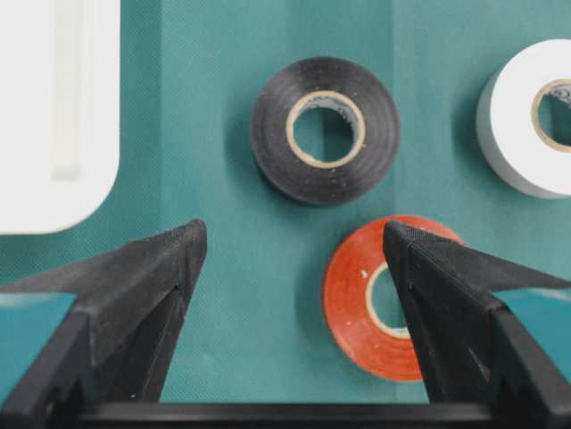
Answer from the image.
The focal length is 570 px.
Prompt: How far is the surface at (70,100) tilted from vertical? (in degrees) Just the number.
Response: 87

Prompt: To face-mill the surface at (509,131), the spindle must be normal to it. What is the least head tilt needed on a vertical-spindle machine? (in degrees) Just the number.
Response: 5

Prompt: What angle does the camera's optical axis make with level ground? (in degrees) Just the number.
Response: 83

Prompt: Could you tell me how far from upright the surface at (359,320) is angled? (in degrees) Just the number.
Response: 88

